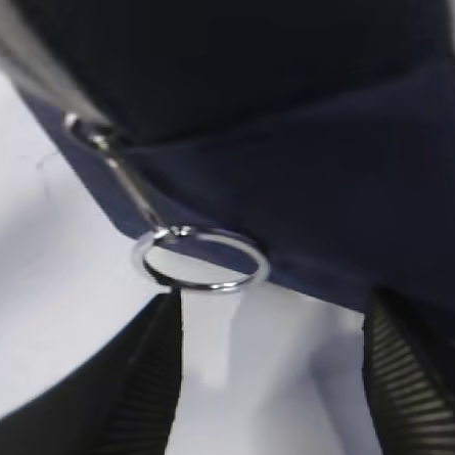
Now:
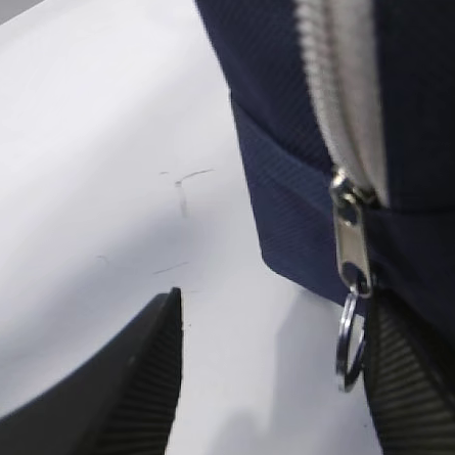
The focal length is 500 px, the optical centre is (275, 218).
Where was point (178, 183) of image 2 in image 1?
[39, 164]
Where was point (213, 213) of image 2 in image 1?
[77, 190]
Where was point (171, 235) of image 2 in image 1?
[35, 221]
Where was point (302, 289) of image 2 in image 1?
[172, 253]
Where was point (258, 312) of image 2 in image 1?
[129, 284]
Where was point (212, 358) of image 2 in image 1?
[85, 340]
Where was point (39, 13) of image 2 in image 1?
out of view
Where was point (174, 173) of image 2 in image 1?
[34, 155]
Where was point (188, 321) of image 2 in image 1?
[58, 307]
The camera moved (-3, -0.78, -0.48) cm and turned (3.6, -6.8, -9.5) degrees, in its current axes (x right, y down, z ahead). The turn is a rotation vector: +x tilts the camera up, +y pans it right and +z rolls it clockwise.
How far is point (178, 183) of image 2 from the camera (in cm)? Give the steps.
Match in image 1: (39, 164)
Lens distortion: small
With the camera's turn undone = (39, 164) rotated by (-3.6, 6.8, 9.5) degrees = (118, 166)
Shift in x = 118 - 178 = -60 px
Pixels from centre = 118 - 275 = -157 px
Depth = (focal length · move right - pixels from centre · move ahead) / shift = (500 · (-3) - (-157) · (-0.48)) / (-60) = (-1500 - 75.36) / (-60) = -1575.36 / (-60) = 26.3 cm
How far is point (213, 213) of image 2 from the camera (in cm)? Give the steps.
Match in image 1: (77, 190)
Lens distortion: small
With the camera's turn undone = (77, 190) rotated by (-3.6, 6.8, 9.5) degrees = (148, 196)
Shift in x = 148 - 213 = -65 px
Pixels from centre = 148 - 275 = -127 px
Depth = (focal length · move right - pixels from centre · move ahead) / shift = (500 · (-3) - (-127) · (-0.48)) / (-65) = (-1500 - 60.96) / (-65) = -1560.96 / (-65) = 24.0 cm
